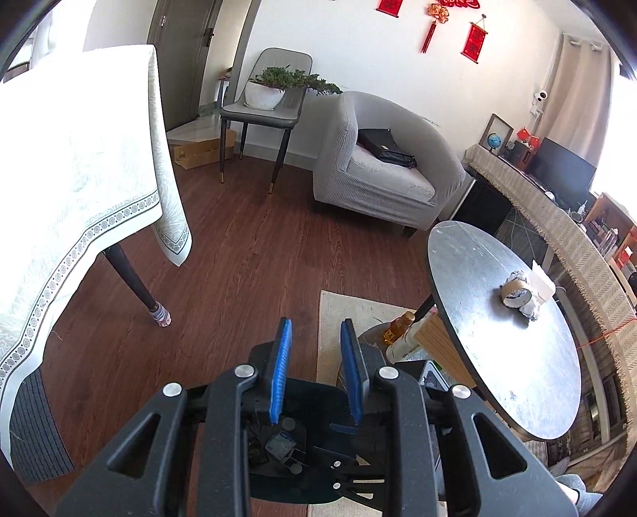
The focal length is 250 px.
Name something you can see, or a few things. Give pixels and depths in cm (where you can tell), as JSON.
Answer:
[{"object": "round grey table", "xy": [497, 357], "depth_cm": 22.3}, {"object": "cloth-covered dining table", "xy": [59, 178]}, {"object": "grey armchair", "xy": [381, 174], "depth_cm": 105.6}]

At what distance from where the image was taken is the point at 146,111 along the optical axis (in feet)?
0.76

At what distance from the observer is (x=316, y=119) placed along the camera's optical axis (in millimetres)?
1416

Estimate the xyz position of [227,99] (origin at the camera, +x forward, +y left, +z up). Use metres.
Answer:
(1.325, 0.613, 1.130)

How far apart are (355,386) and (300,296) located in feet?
2.65

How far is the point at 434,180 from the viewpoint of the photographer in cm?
114.0

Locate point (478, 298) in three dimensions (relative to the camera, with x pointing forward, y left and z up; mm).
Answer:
(293, -233, -51)

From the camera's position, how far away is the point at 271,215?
3.883 feet

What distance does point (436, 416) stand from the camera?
6.4 cm

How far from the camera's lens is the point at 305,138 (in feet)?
4.98

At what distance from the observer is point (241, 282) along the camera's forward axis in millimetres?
851

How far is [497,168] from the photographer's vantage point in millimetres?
1173

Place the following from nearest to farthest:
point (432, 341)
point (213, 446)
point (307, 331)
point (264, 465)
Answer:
point (213, 446) → point (432, 341) → point (264, 465) → point (307, 331)

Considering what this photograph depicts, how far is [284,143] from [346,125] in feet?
1.30

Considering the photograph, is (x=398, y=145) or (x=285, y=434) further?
(x=398, y=145)

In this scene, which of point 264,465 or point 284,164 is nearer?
point 264,465

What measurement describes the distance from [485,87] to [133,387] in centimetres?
242.3

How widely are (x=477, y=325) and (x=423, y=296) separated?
0.87 metres
